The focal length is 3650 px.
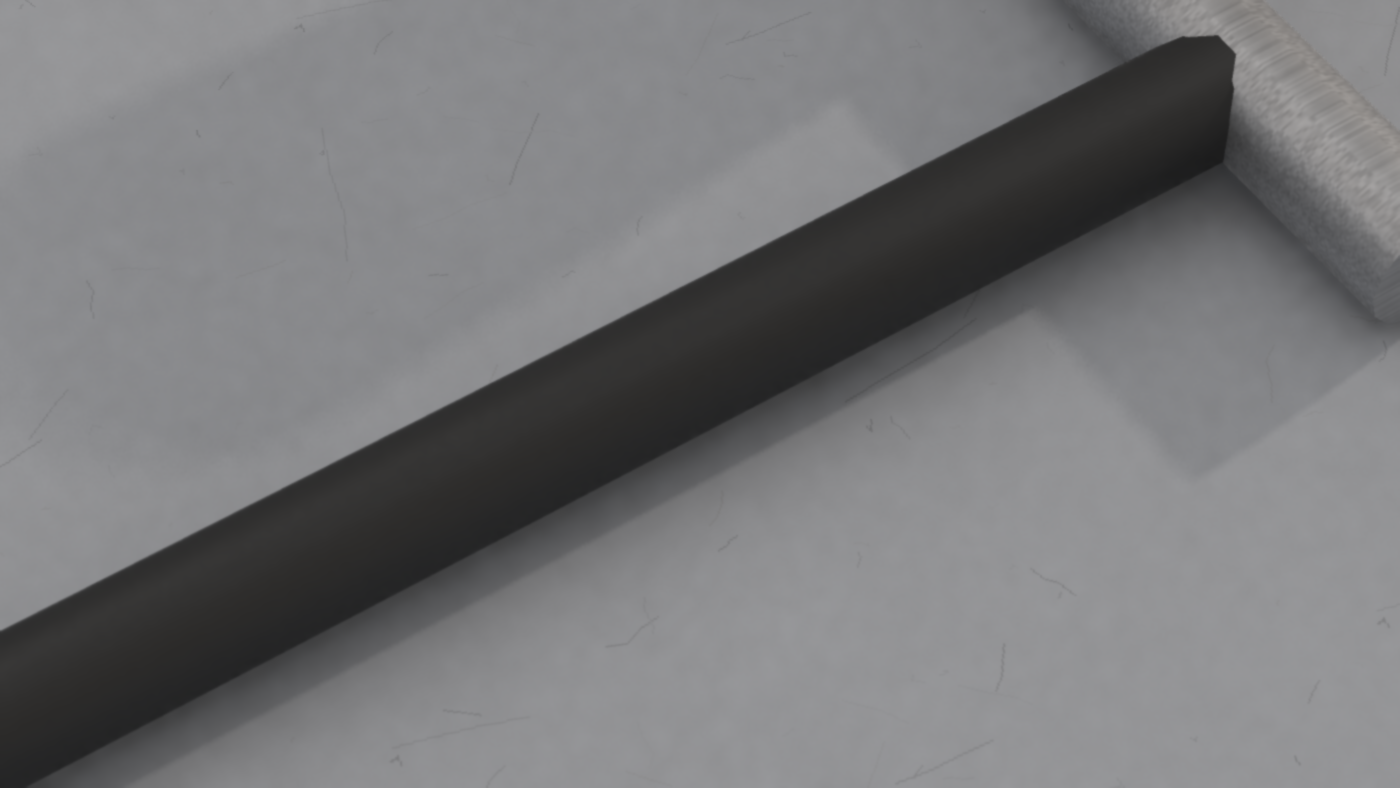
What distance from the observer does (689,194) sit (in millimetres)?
683

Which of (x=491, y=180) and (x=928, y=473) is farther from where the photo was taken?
(x=491, y=180)

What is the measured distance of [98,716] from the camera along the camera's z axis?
1.943ft

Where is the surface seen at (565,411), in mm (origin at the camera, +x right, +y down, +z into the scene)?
(-23, 3, 621)

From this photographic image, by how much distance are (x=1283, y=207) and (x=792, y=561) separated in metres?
0.11

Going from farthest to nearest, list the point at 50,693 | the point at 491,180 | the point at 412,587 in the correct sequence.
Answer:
the point at 491,180
the point at 412,587
the point at 50,693

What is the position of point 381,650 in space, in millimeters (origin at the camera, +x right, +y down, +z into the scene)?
(-54, 44, 621)

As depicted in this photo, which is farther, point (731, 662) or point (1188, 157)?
point (1188, 157)

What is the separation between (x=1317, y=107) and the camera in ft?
2.17

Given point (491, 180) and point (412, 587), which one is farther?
point (491, 180)

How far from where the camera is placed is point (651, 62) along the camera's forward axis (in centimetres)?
70.4

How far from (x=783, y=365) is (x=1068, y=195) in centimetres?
6.3

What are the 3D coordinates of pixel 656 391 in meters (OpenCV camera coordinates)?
(-0.007, 0.000, 0.626)

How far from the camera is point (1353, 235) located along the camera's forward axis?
0.65 meters

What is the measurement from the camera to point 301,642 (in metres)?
0.61

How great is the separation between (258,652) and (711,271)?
0.11m

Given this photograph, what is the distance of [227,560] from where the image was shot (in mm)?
601

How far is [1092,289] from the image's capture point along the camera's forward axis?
66.9 centimetres

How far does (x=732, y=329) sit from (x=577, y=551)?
47 mm

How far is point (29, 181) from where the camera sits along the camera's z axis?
2.250 feet

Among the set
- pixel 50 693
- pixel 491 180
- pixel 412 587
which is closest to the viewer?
pixel 50 693

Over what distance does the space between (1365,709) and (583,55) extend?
0.20 metres

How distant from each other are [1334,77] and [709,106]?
11.8 cm
